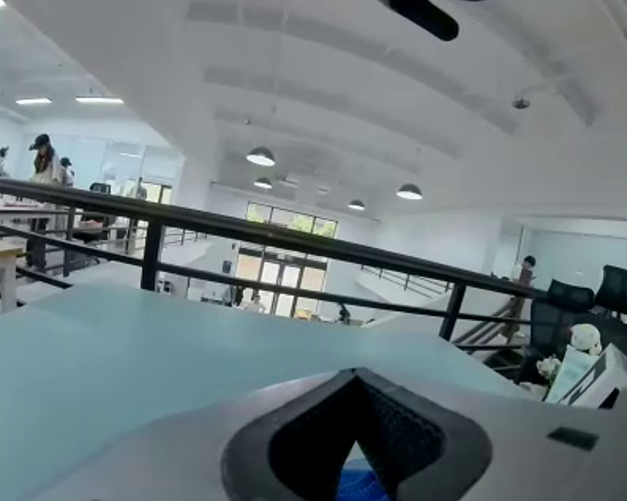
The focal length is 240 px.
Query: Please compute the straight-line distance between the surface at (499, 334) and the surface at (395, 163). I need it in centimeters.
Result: 447.8
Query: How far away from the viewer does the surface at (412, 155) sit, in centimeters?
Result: 533.0
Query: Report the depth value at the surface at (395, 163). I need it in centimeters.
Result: 570.8
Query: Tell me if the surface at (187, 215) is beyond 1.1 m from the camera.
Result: No
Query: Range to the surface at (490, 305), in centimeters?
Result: 299.2
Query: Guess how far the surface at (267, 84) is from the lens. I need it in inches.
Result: 154.8
